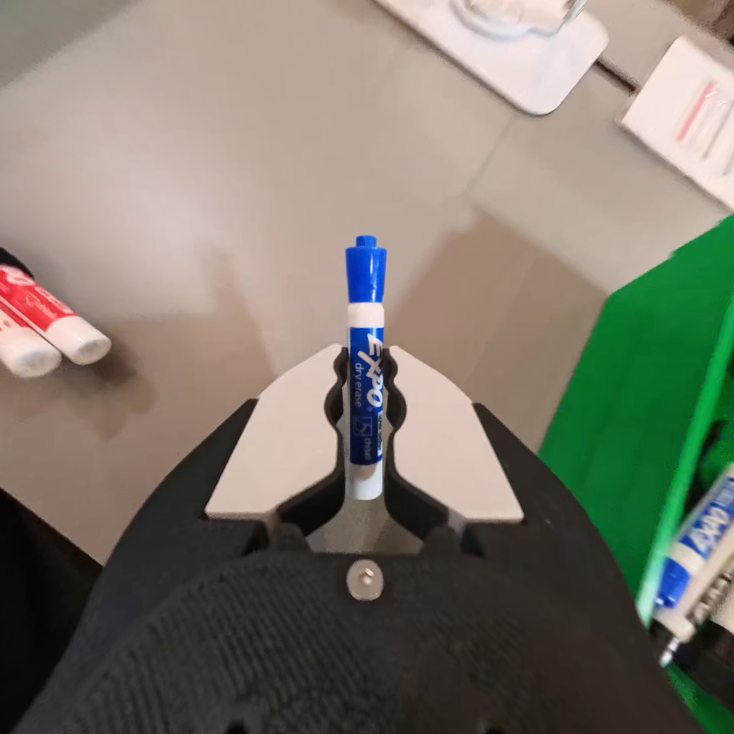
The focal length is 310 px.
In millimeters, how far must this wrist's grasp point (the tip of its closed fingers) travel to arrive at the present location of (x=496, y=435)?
75

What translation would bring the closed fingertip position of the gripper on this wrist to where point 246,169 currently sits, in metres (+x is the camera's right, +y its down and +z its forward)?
(-0.091, -0.142, 0.086)

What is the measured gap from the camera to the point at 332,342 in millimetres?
213

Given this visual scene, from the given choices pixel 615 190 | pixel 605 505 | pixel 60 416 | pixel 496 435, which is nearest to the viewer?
pixel 496 435

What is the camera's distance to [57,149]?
8.36 inches

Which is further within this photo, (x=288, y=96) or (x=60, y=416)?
(x=288, y=96)

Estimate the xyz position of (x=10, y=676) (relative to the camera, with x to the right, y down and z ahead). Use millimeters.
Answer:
(-198, 172, 172)

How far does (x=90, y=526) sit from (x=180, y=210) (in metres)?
0.204

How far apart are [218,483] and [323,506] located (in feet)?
0.080

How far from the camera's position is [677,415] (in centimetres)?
13.1

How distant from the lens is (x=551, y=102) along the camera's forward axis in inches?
11.55

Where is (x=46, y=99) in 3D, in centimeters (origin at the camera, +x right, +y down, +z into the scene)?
(-22.8, -19.0, 21.9)

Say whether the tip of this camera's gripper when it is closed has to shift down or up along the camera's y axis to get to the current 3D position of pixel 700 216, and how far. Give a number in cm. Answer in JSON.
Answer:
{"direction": "up", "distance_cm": 13.7}

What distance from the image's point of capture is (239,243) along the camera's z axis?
218 mm

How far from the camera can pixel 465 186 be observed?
26.1 cm

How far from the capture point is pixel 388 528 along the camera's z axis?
19.1cm

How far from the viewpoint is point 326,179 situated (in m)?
0.241

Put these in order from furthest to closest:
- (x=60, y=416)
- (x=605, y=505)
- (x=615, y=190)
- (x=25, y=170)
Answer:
(x=615, y=190), (x=25, y=170), (x=60, y=416), (x=605, y=505)

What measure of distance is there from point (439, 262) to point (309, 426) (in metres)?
0.197

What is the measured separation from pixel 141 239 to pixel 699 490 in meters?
0.423

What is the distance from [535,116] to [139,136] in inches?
13.35

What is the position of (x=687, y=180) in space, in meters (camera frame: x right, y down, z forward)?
(0.316, -0.184, 0.304)

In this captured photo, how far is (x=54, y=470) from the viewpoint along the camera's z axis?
0.561 ft

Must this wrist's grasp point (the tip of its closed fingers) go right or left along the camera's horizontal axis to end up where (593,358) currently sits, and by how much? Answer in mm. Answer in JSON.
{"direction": "right", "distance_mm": 163}

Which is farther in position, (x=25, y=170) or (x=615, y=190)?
(x=615, y=190)

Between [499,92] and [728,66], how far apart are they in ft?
1.028

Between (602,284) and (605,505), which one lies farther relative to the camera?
(602,284)
